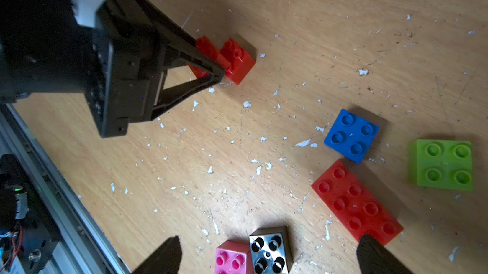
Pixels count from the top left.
What's the depth to the blue brick @ (x=352, y=134)? Use centimetres. Round it. Answer in JSON. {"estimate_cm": 16}
What's the horizontal offset of the blue brick @ (x=352, y=134) from the tool tip in this view? Use centimetres. Round it. Answer in JSON. Positive means right. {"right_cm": 7}
Given the gripper's current pointing direction, how far ahead of the fingertips is the green brick @ (x=440, y=160)? Use centimetres. Round it. Answer in JSON. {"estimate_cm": 6}
What's the fingertip-to-target distance if the target is the lego @ (x=352, y=202)? Use centimetres. Round it. Answer in JSON. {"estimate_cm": 9}
you need to point at the blue brick @ (x=352, y=134) - up or down in your camera picture? Answer in JSON. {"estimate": "up"}
